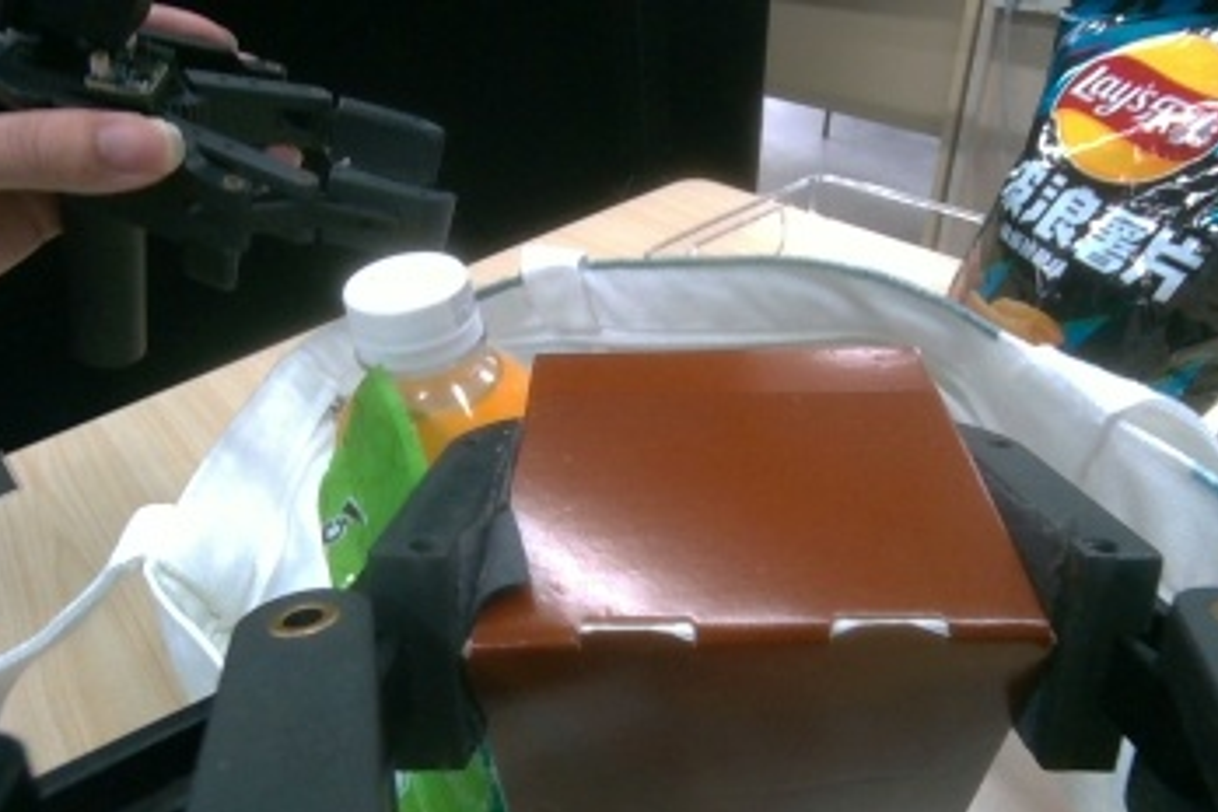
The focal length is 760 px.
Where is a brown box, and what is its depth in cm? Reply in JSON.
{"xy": [764, 649], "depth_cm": 7.3}
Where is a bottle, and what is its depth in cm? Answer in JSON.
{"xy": [414, 320], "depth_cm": 16.9}
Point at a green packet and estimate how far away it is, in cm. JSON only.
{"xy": [351, 495], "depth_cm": 17.4}
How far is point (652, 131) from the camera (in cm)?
151.1
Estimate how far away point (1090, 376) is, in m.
0.155
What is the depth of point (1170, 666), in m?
0.067
